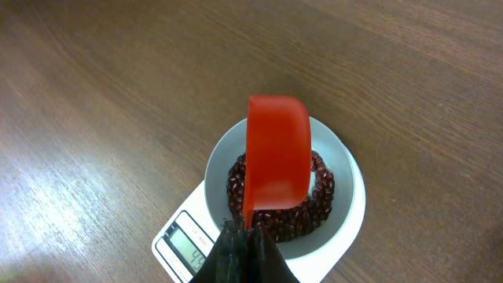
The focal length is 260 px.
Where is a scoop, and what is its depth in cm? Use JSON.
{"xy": [278, 126], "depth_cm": 10.8}
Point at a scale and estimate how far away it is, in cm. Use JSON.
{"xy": [185, 238], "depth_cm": 27.2}
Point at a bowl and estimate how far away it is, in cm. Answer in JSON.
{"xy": [327, 145], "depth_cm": 21.7}
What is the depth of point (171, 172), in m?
0.322
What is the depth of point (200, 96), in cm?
34.9
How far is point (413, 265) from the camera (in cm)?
23.4
